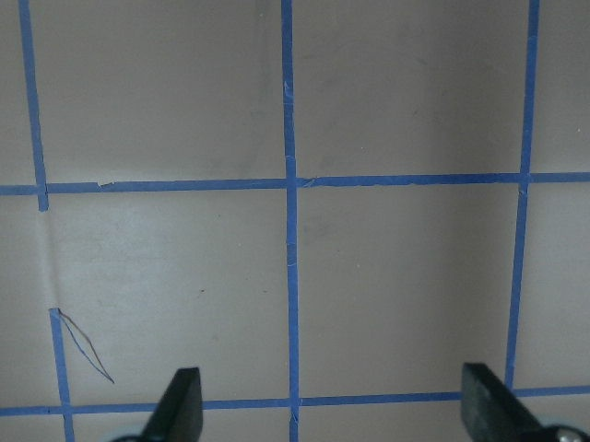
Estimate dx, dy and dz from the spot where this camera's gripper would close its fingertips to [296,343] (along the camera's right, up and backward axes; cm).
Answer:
(-1.2, -7.3, -29.8)

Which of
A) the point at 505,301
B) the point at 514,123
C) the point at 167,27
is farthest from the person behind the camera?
the point at 505,301

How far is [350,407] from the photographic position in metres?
0.473

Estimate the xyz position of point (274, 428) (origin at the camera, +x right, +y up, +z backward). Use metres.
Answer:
(-0.025, -0.230, -0.474)

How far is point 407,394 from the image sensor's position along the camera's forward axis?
47.3 centimetres

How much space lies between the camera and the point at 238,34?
40.5 cm

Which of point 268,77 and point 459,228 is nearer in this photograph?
point 268,77

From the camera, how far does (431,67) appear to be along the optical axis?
1.368 ft

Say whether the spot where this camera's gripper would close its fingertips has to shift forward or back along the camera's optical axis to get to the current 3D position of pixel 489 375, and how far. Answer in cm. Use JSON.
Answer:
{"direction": "back", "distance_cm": 2.7}

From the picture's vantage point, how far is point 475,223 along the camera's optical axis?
0.444 m

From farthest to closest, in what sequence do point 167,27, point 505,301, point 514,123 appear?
point 505,301 > point 514,123 > point 167,27

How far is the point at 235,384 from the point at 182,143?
261 mm

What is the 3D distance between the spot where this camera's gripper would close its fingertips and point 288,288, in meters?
0.289

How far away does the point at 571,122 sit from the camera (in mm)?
431

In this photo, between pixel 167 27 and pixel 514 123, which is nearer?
pixel 167 27

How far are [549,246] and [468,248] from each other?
0.087 m

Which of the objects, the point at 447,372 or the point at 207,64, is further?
the point at 447,372

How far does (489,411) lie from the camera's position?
12.3cm

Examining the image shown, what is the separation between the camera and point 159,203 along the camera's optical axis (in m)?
0.429

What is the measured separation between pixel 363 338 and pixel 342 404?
8.0cm

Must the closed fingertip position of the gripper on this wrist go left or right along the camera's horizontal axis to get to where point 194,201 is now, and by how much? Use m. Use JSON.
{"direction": "left", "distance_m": 0.115}

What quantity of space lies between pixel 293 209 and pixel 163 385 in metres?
0.236

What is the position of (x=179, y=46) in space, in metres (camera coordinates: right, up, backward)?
(-0.111, 0.165, -0.405)

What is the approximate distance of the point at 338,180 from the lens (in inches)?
16.99

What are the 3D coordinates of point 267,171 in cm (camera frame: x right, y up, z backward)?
(-2.9, 4.9, -42.8)

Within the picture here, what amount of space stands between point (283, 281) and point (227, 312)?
0.068 m

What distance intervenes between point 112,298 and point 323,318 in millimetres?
220
